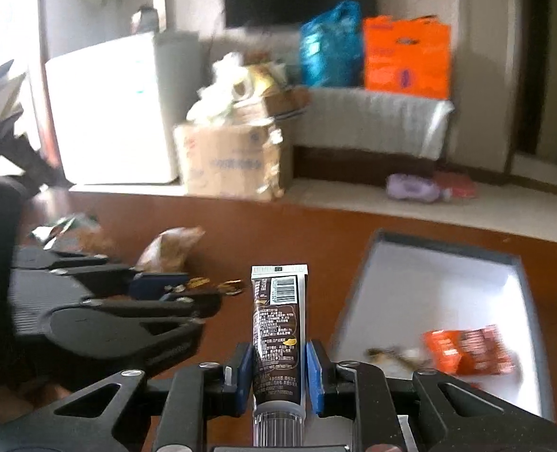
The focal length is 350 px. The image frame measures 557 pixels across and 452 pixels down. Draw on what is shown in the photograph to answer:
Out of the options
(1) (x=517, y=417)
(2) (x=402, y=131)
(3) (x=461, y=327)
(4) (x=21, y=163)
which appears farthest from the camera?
(2) (x=402, y=131)

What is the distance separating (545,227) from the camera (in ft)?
4.77

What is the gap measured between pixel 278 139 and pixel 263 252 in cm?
104.3

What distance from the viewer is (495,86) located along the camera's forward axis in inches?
66.62

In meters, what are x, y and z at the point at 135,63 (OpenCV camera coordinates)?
(-0.730, -0.854, 1.599)

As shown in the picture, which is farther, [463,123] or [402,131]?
[463,123]

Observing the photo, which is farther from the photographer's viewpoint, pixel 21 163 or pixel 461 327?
pixel 21 163

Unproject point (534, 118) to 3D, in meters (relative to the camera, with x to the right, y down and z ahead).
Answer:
(2.439, -1.111, 2.665)

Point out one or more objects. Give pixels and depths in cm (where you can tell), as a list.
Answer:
- tray (529, 289)
- orange-red packet (468, 349): 24.4 cm
- small gold-wrapped candy (390, 354): 23.7 cm
- long dark brown snack packet (276, 327): 13.3 cm

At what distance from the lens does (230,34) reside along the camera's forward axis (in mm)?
2027

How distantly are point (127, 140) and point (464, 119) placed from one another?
6.384 feet

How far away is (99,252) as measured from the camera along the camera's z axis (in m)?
0.40

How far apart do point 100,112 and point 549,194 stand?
284.0 centimetres

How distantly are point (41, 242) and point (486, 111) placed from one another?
7.213 ft

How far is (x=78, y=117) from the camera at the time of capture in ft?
6.02

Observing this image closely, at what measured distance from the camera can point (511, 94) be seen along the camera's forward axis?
5.508 feet

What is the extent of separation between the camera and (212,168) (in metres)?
1.61

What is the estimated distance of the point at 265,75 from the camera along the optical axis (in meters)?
1.45
